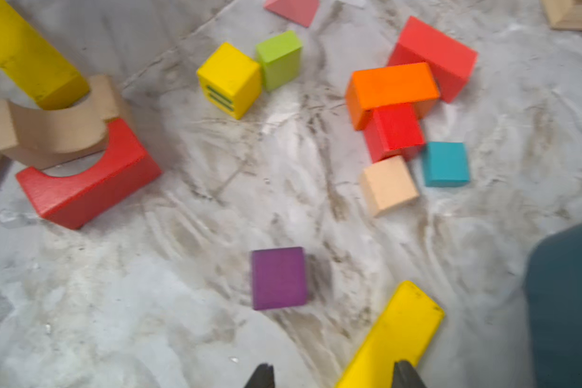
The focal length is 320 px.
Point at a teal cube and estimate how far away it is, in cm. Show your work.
Pixel: (447, 171)
Edge pixels: (422, 164), (467, 164)
Size in pixels = 467 - 422 = 45 px
Actual size ≈ 3.3 cm
Distance from the camera = focal length × actual size / size in pixels = 320 × 3.3 / 45 = 23.5 cm
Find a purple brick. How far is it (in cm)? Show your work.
Pixel: (280, 266)
Edge pixels: (252, 280), (306, 276)
Size in pixels = √((306 - 252)² + (280 - 276)²) = 54 px
Actual size ≈ 2.8 cm
Distance from the camera = focal length × actual size / size in pixels = 320 × 2.8 / 54 = 16.6 cm
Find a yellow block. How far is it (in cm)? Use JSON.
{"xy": [40, 71], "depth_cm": 19.4}
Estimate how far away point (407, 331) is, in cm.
18.7
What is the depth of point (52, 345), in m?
0.17
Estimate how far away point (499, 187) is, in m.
0.25
